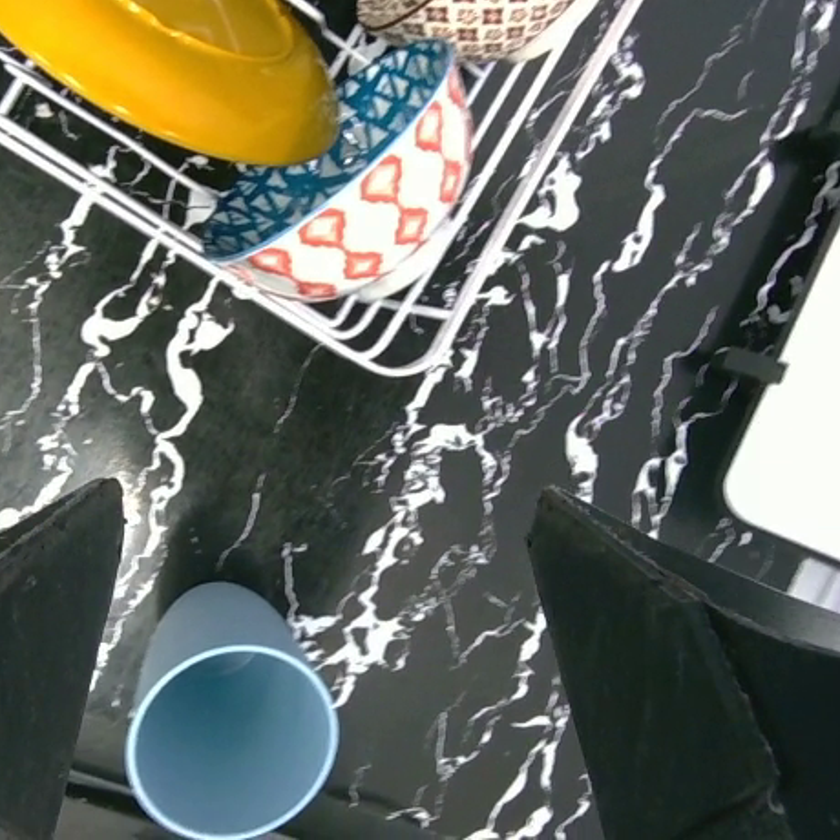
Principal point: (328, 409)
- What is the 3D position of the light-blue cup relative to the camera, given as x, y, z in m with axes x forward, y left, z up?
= (0.320, 0.042, -0.144)
